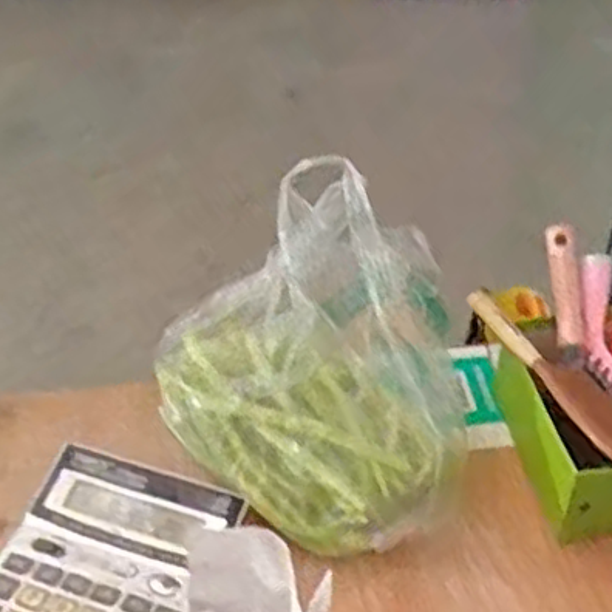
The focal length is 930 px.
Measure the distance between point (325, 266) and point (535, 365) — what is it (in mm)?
175

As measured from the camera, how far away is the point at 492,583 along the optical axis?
644mm

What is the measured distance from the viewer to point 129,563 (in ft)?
2.08

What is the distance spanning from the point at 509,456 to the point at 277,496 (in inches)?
8.04

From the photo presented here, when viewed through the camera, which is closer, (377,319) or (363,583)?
(363,583)

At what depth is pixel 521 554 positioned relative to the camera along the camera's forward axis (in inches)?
26.32

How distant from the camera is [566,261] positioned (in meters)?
0.73

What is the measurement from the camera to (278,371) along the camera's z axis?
65.8cm

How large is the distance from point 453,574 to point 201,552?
27.2cm

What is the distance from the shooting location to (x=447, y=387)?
748mm

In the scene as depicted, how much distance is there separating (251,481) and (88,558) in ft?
0.40

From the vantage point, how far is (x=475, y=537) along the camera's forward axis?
67.2 centimetres

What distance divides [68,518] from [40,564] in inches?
1.55

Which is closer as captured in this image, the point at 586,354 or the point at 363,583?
the point at 363,583

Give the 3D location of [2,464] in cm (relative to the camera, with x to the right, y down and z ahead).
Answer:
(-23.1, 12.1, 71.8)

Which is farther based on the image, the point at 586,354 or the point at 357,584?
the point at 586,354

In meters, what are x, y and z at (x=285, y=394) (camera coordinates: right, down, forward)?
(-0.015, 0.064, 0.665)

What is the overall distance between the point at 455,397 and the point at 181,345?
228 mm

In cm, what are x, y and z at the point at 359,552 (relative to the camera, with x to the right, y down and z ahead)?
(3.7, 17.2, 64.0)

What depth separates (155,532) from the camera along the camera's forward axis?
65.0cm

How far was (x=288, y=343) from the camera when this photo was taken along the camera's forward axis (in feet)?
2.12
